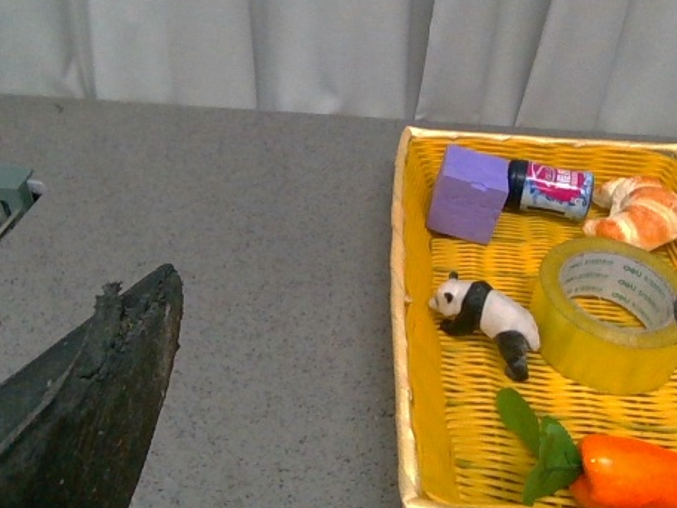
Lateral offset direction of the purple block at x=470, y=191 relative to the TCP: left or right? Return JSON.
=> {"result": "right"}
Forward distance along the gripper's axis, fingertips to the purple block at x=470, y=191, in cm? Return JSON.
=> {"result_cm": 35.6}
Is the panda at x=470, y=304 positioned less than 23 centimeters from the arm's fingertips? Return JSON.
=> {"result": false}
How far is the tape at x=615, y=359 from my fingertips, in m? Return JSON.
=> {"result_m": 0.346}
